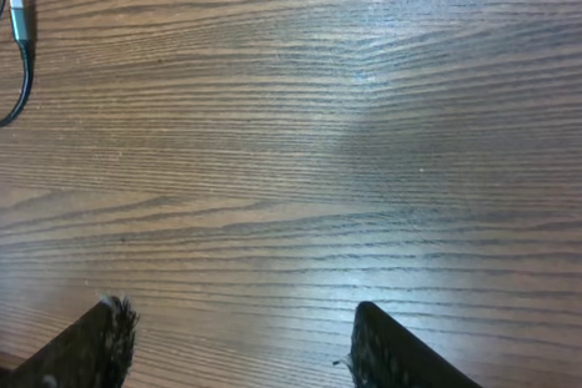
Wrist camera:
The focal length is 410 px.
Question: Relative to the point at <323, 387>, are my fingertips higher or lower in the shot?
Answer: higher

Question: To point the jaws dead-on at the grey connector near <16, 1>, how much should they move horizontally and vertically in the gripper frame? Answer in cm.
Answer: left by 16.3 centimetres / up by 6.4 centimetres

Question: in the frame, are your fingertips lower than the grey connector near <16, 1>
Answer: yes

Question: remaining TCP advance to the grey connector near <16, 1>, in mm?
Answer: 233 millimetres

